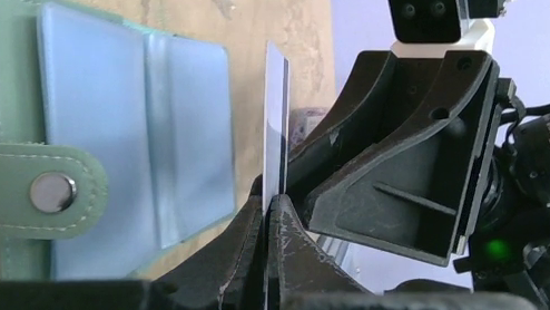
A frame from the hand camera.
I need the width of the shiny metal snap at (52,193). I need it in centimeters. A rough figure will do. Around 1 cm across.
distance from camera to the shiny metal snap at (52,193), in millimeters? Depth: 101 mm.
